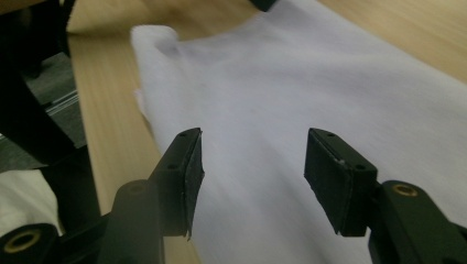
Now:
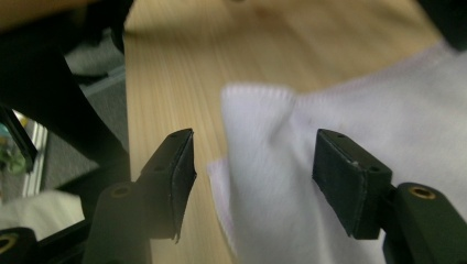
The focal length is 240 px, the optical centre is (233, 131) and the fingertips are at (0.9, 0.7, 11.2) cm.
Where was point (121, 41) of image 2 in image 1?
[66, 42]
